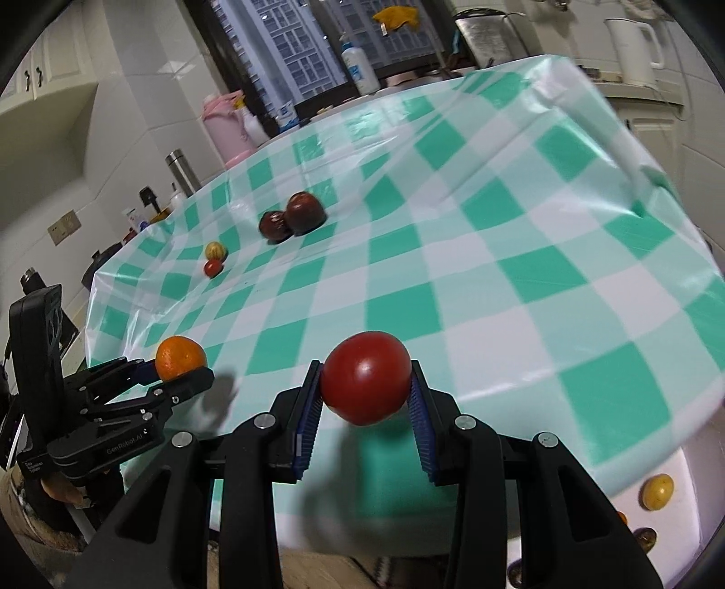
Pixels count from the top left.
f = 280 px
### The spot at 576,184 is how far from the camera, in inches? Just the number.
7.6

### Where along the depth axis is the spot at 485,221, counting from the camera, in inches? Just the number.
10.0

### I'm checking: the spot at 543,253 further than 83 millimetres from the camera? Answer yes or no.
yes

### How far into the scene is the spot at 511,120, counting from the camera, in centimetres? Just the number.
22.5

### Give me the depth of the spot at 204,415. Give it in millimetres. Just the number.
201

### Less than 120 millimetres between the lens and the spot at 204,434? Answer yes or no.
no

